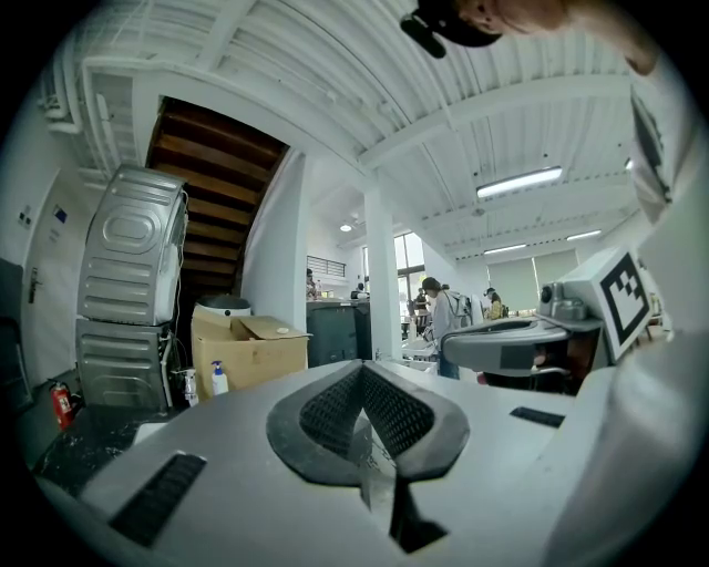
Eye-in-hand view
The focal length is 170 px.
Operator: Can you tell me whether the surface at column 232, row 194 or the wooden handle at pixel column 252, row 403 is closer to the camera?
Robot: I don't see the wooden handle anywhere in the frame.
Operator: quick check: the bottle at pixel column 217, row 379 or the surface at column 238, row 325 closer to cam?
Robot: The bottle at pixel column 217, row 379.
Operator: Which is the more faraway one, the surface at column 259, row 212 or the surface at column 501, row 257?
Robot: The surface at column 501, row 257.
